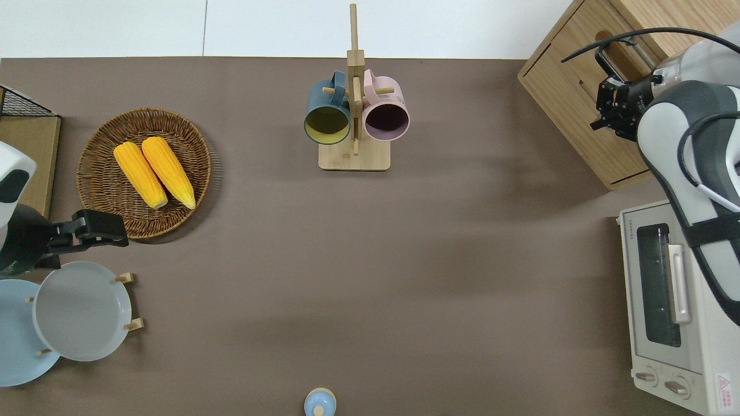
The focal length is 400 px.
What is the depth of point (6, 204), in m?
0.34
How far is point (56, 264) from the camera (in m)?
0.51
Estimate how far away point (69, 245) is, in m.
0.44
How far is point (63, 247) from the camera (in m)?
0.44
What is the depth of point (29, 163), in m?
0.35
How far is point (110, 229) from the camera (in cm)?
45.4
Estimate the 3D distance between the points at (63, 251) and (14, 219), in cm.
7.5
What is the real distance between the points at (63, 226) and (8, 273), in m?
0.06
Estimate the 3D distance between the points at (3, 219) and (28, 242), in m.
0.05
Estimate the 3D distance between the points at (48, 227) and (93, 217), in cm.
4.0
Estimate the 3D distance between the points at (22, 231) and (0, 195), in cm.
5.4
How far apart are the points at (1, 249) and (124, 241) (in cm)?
15.2
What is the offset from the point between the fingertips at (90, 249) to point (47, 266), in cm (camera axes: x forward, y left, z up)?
-2.4, 3.7, -1.8
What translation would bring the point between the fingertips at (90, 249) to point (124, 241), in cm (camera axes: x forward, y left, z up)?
-0.8, -4.9, 1.2
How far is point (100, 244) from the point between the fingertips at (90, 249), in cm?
6.7
